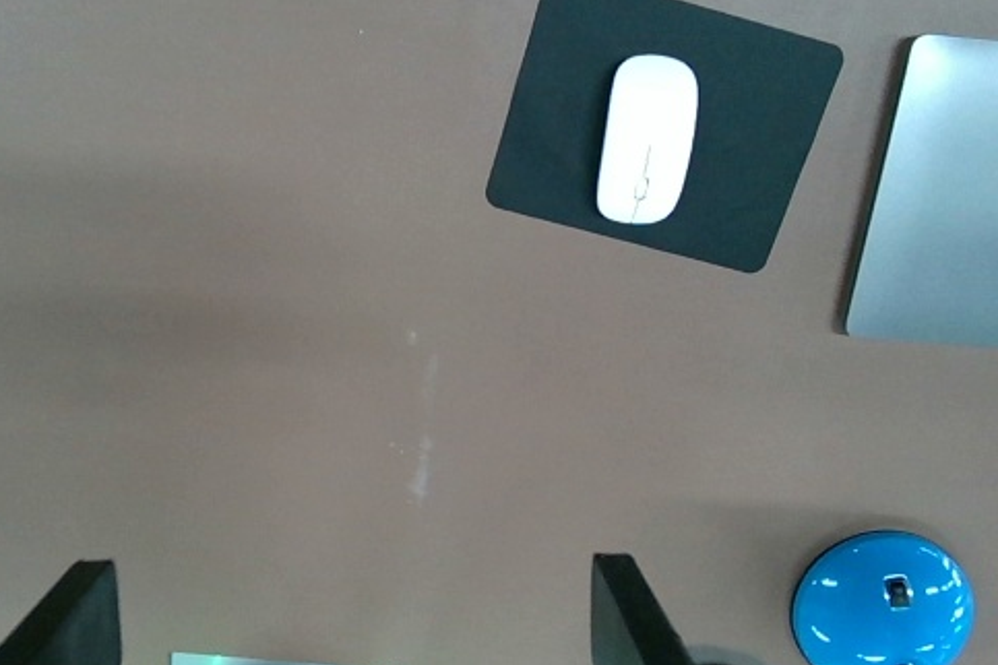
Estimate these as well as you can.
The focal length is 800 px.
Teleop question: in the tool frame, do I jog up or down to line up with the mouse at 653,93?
Move up.
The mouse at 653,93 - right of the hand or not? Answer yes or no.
Yes
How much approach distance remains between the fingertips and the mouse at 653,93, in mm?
Around 370 millimetres to go.
